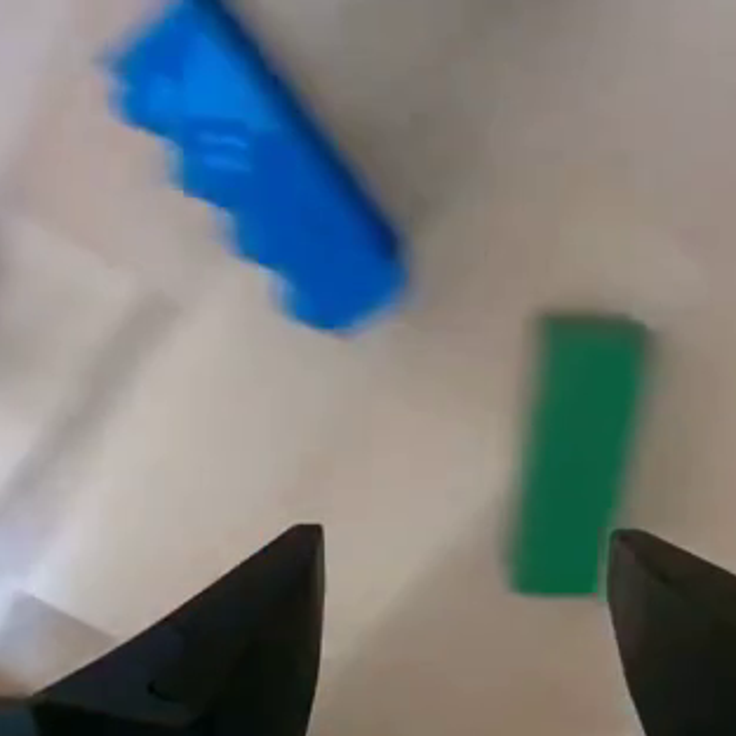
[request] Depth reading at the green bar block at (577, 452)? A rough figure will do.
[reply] 185 mm
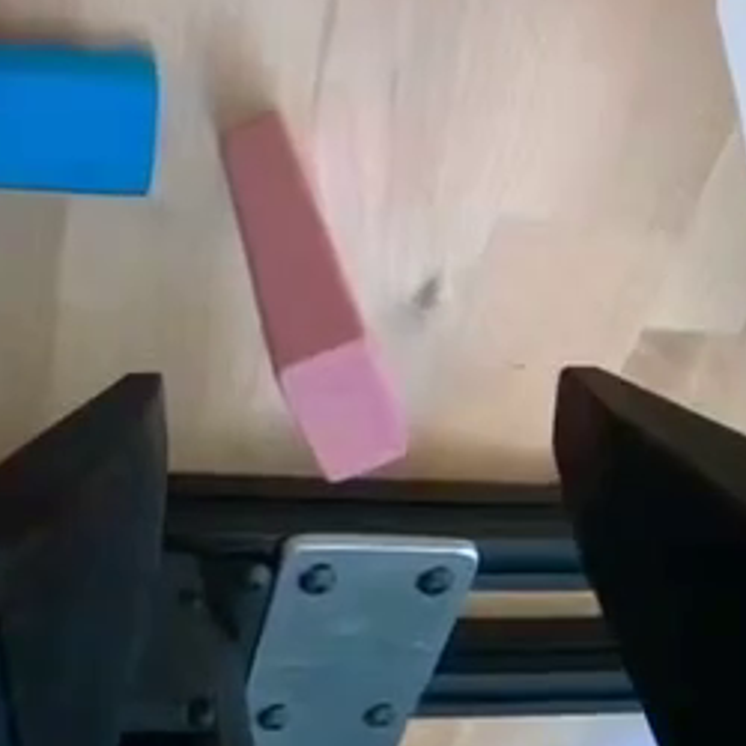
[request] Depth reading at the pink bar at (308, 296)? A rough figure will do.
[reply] 142 mm
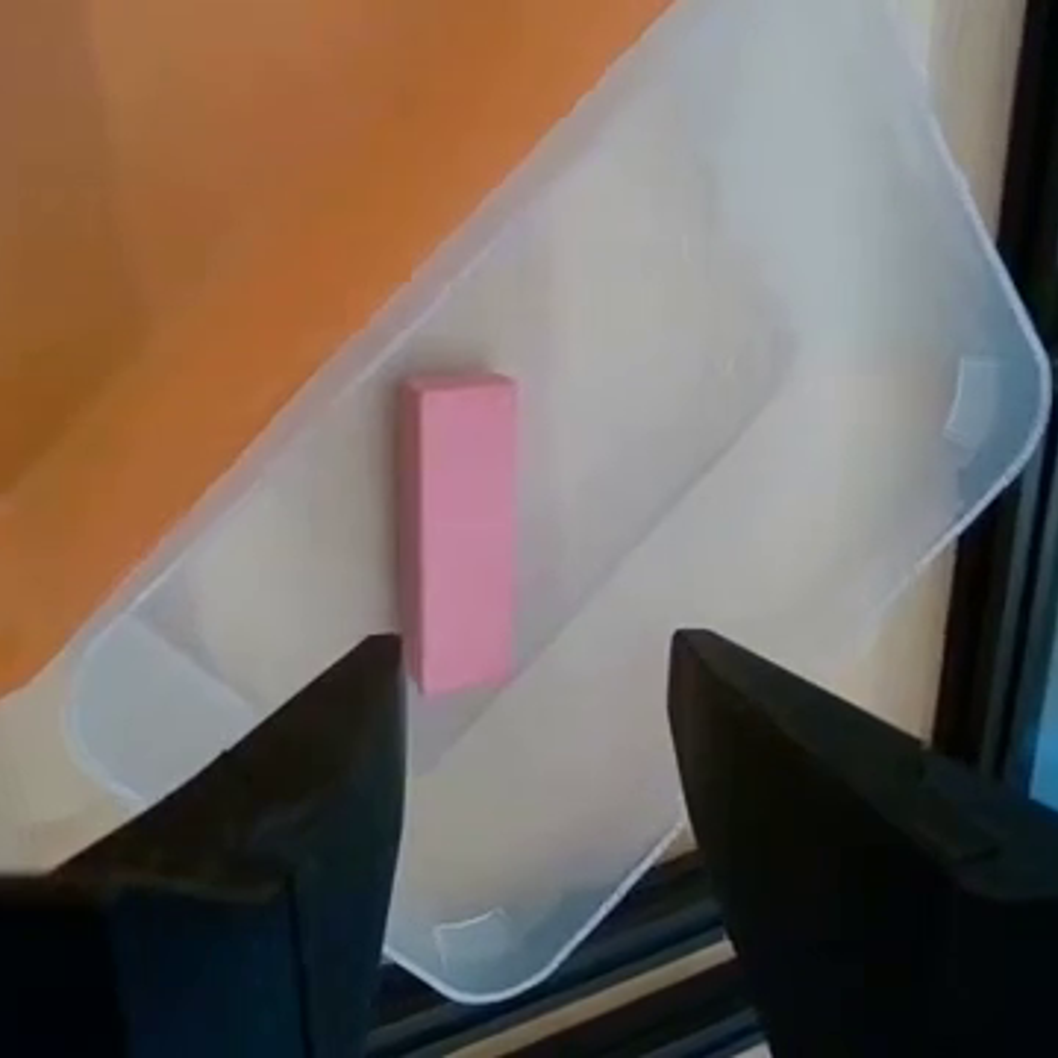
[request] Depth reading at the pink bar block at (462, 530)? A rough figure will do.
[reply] 223 mm
